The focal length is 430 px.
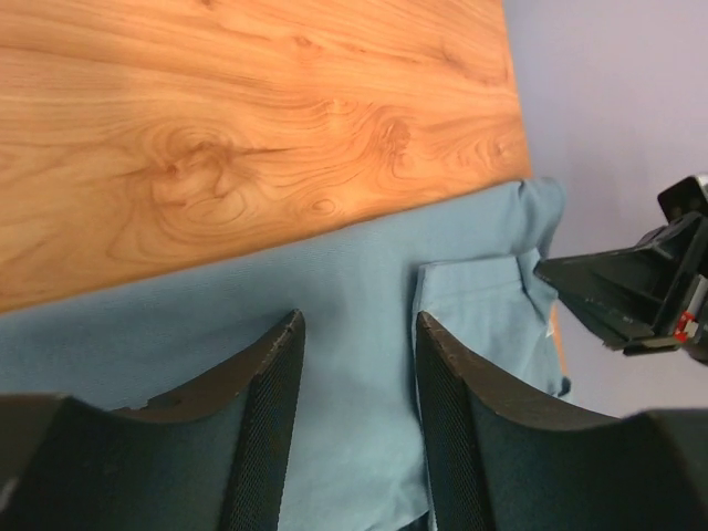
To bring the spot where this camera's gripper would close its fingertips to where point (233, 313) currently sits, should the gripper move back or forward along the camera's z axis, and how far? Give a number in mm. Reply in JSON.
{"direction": "back", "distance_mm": 21}

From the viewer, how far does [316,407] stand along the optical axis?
0.497 feet

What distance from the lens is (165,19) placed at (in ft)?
0.408

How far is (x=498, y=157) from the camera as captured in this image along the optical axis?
0.342 m

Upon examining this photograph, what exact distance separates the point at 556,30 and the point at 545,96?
0.197 feet

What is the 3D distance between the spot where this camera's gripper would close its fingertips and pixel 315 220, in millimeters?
46

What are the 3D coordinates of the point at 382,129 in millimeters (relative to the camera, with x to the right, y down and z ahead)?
(10, -68, 211)

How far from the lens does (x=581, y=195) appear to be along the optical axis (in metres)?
0.437

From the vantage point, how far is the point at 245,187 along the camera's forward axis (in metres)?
0.141

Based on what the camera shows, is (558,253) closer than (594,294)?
No

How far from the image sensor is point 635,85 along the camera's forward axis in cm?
39.0

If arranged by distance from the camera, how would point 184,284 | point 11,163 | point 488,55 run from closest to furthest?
point 11,163
point 184,284
point 488,55

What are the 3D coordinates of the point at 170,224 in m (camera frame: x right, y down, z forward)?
(-0.053, -0.012, 0.120)

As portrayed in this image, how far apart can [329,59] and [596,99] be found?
336 millimetres

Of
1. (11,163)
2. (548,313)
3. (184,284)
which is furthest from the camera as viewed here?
(548,313)

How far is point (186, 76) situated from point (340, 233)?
2.99 inches

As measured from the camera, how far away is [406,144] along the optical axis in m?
0.228

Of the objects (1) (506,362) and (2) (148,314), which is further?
(1) (506,362)

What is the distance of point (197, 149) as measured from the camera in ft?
0.422

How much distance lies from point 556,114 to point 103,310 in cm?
45.0

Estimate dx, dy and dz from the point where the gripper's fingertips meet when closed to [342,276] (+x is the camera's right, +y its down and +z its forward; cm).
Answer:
(-0.6, -1.8, 2.0)

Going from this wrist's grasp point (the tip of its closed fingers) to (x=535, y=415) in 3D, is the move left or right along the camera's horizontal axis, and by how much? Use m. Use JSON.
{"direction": "right", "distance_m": 0.030}

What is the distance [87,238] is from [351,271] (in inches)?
3.70

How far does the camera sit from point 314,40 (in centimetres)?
17.7

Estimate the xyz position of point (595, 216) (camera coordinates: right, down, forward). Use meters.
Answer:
(0.238, -0.053, 0.435)

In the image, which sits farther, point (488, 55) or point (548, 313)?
point (488, 55)

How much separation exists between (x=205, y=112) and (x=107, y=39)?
3.0cm
